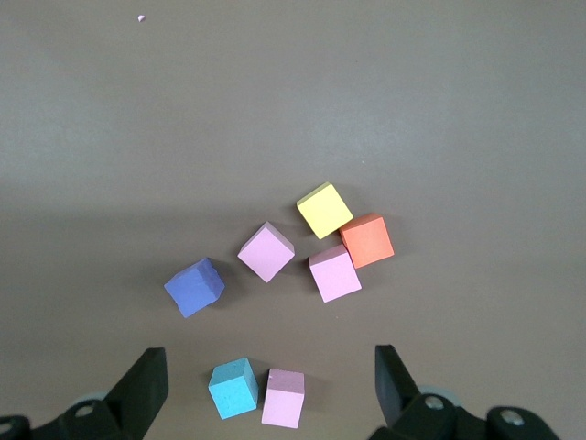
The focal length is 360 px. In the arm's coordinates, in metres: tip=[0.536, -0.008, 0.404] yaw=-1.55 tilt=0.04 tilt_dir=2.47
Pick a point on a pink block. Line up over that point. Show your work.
Pink block: at (332, 268)
Spot straight below the gripper: (291, 222)
Error right in the image ~ 0.060 m
Error up in the image ~ -0.058 m
Image right, in the arm's axes = (cos(yaw), sin(yaw)) = (cos(-1.55), sin(-1.55)) = (0.021, -1.000)
Image up, in the arm's axes = (-sin(yaw), cos(yaw)) = (1.000, 0.021)
Move = error right * image right + error up * image up = 0.060 * (0.021, -1.000) + (-0.058) * (1.000, 0.021) = (-0.057, -0.061) m
Target = tip + move = (0.536, -0.008) + (-0.057, -0.061) = (0.479, -0.069) m
Distance to move = sqrt((-0.057)**2 + (-0.061)**2) = 0.083 m
Lined up already (within 0.02 m)? 0.083 >= 0.02, so no
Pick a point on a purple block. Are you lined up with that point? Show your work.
Purple block: at (198, 286)
Spot straight below the gripper: (291, 222)
Error right in the image ~ -0.137 m
Error up in the image ~ -0.084 m
Image right, in the arm's axes = (cos(yaw), sin(yaw)) = (cos(-1.55), sin(-1.55)) = (0.021, -1.000)
Image up, in the arm's axes = (-sin(yaw), cos(yaw)) = (1.000, 0.021)
Move = error right * image right + error up * image up = -0.137 * (0.021, -1.000) + (-0.084) * (1.000, 0.021) = (-0.087, 0.135) m
Target = tip + move = (0.536, -0.008) + (-0.087, 0.135) = (0.449, 0.127) m
Distance to move = sqrt((-0.087)**2 + 0.135**2) = 0.161 m
Lined up (within 0.02 m)? 0.161 >= 0.02, so no
